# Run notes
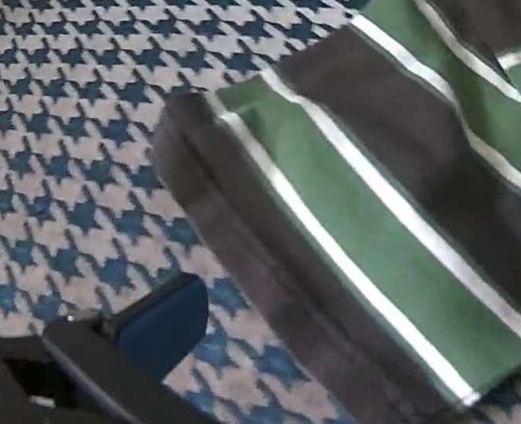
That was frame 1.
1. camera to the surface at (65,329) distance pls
3.8 in
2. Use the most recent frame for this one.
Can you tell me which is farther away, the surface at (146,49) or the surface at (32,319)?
the surface at (146,49)
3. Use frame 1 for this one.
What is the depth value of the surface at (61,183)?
10.1 in
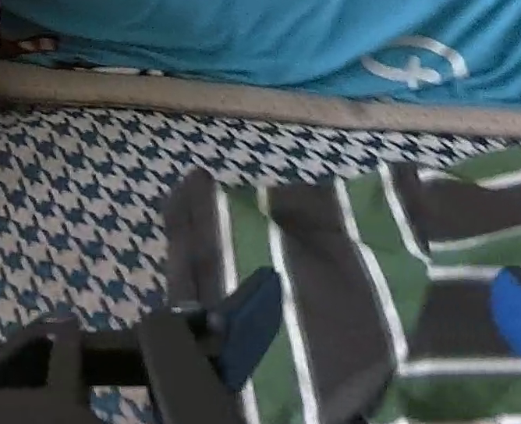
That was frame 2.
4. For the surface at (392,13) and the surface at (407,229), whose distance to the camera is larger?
the surface at (392,13)
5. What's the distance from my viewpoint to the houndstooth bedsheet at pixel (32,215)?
14.3 in
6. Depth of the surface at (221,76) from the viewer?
17.3 in
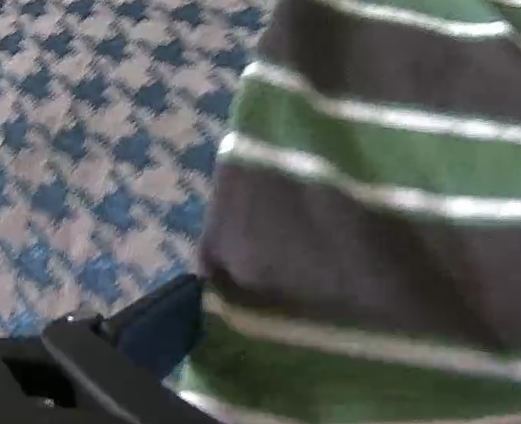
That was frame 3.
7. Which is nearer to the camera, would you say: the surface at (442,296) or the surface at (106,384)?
the surface at (106,384)
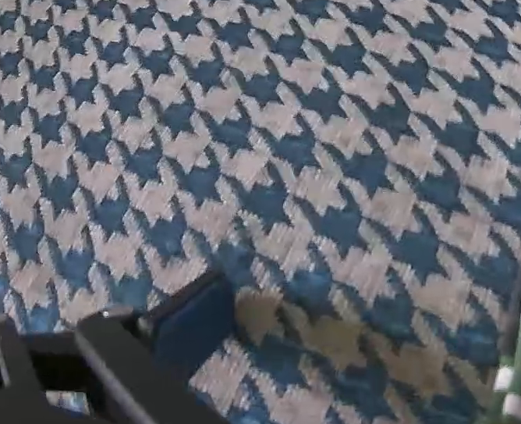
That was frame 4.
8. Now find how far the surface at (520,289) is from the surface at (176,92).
5.5 in
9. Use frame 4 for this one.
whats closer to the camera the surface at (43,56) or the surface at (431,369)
the surface at (431,369)
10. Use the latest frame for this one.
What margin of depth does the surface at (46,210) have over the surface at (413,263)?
1.4 in
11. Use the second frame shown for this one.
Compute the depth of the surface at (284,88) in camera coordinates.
17.0 in
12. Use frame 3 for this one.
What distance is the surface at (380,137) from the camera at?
7.2 in
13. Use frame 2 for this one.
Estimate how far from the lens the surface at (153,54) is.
17.9 in
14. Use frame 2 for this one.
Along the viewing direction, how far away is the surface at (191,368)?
3.3 in
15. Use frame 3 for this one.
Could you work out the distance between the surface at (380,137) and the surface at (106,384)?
5.1 in
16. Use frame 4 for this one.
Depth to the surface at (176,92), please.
8.5 in
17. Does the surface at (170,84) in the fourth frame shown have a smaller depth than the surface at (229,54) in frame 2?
yes
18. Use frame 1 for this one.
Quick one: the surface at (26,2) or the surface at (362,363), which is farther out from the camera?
the surface at (26,2)
